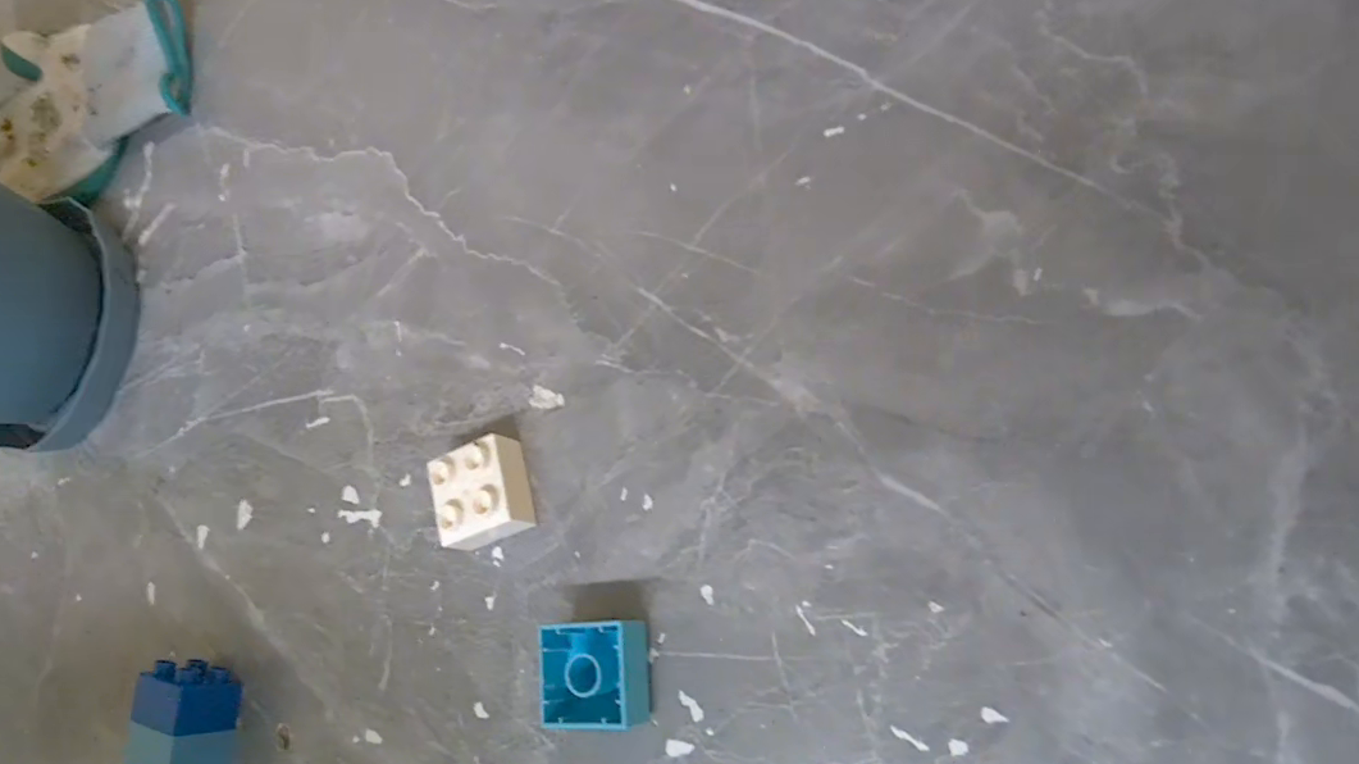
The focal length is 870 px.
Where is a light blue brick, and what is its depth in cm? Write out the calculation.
Pixel: (165, 758)
Edges: (125, 753), (233, 759)
Size in pixels = √((233 - 125)² + (759 - 753)²) = 108 px
Actual size ≈ 4.5 cm
Distance from the camera = focal length × actual size / size in pixels = 870 × 4.5 / 108 = 36.2 cm
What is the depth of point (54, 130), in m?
0.501
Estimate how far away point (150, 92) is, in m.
0.464
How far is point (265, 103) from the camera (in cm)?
44.2
